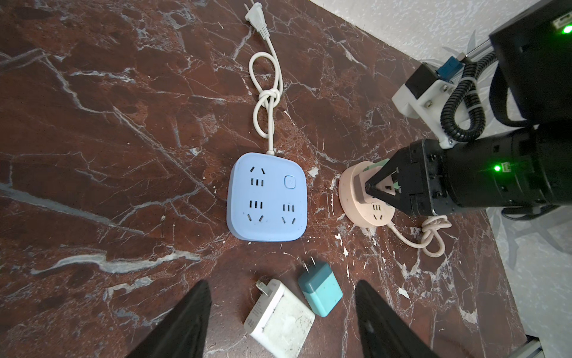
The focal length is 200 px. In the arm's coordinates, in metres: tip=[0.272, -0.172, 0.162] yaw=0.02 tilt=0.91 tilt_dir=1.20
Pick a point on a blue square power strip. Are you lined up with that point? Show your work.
Blue square power strip: pixel (267, 196)
Spot straight below the gripper: (221, 273)
Offset right in the image ~ 0.041 m
Offset up in the image ~ 0.079 m
Image right, in the arm's axes = (cos(yaw), sin(yaw)) = (cos(0.02), sin(0.02)) = (1.000, 0.020)
Image up, in the arm's axes = (-sin(yaw), cos(yaw)) = (-0.020, 1.000)
Move = offset right * image right + offset up * image up = 0.041 * (1.000, 0.020) + 0.079 * (-0.020, 1.000) = (0.039, 0.080) m
Target = tip + move = (0.272, -0.172) + (0.039, 0.080) = (0.311, -0.092) m
Distance to move = sqrt(0.039**2 + 0.080**2) = 0.089 m
Lined up (within 0.02 m)? 0.089 >= 0.02, so no
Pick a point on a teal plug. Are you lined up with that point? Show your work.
Teal plug: pixel (320, 288)
Spot straight below the gripper: (221, 273)
Offset right in the image ~ 0.114 m
Offset up in the image ~ -0.017 m
Image right, in the arm's axes = (cos(yaw), sin(yaw)) = (cos(0.02), sin(0.02)) = (1.000, 0.020)
Image up, in the arm's axes = (-sin(yaw), cos(yaw)) = (-0.020, 1.000)
Move = offset right * image right + offset up * image up = 0.114 * (1.000, 0.020) + (-0.017) * (-0.020, 1.000) = (0.114, -0.015) m
Target = tip + move = (0.272, -0.172) + (0.114, -0.015) = (0.386, -0.187) m
Distance to move = sqrt(0.114**2 + (-0.015)**2) = 0.115 m
Lined up (within 0.02 m)? 0.115 >= 0.02, so no
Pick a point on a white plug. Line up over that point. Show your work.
White plug: pixel (279, 316)
Spot straight below the gripper: (221, 273)
Offset right in the image ~ 0.058 m
Offset up in the image ~ -0.039 m
Image right, in the arm's axes = (cos(yaw), sin(yaw)) = (cos(0.02), sin(0.02)) = (1.000, 0.020)
Image up, in the arm's axes = (-sin(yaw), cos(yaw)) = (-0.020, 1.000)
Move = offset right * image right + offset up * image up = 0.058 * (1.000, 0.020) + (-0.039) * (-0.020, 1.000) = (0.059, -0.038) m
Target = tip + move = (0.272, -0.172) + (0.059, -0.038) = (0.331, -0.210) m
Distance to move = sqrt(0.059**2 + (-0.038)**2) = 0.070 m
Lined up to begin with (within 0.02 m)? 0.070 >= 0.02, so no
